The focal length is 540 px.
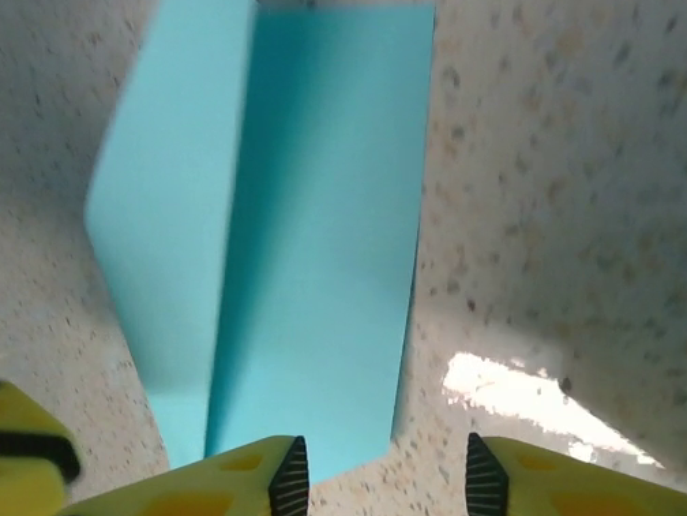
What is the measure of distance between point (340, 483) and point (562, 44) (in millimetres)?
127

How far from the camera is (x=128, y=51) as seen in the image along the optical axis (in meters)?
0.180

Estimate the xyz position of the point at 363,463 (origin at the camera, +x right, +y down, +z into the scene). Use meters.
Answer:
(0.005, 0.056, 0.145)

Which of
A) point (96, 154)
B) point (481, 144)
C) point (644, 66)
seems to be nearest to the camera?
point (644, 66)

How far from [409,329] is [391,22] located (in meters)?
0.067

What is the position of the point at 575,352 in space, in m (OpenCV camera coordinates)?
(0.044, 0.018, 0.097)

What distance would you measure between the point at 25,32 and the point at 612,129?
0.792 feet

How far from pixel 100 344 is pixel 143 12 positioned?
15.0 cm

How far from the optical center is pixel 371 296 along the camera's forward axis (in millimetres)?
130

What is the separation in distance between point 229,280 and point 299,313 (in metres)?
0.027

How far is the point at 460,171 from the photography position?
10.6 centimetres

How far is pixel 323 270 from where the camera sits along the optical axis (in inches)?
5.47

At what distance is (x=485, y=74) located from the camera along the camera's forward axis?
98 millimetres

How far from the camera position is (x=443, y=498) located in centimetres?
12.8

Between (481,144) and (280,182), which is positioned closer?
(481,144)

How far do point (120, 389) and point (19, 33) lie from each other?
0.525 feet

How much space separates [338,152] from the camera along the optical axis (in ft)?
0.416

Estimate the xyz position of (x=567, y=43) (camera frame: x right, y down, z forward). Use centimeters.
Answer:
(3.8, -3.6, 8.7)

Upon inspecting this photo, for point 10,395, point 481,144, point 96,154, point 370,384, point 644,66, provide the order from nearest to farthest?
point 644,66 < point 481,144 < point 370,384 < point 10,395 < point 96,154

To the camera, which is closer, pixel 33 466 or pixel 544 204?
pixel 544 204

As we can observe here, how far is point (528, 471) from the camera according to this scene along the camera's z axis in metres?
0.072

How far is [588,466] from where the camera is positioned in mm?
74

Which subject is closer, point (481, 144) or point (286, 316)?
point (481, 144)
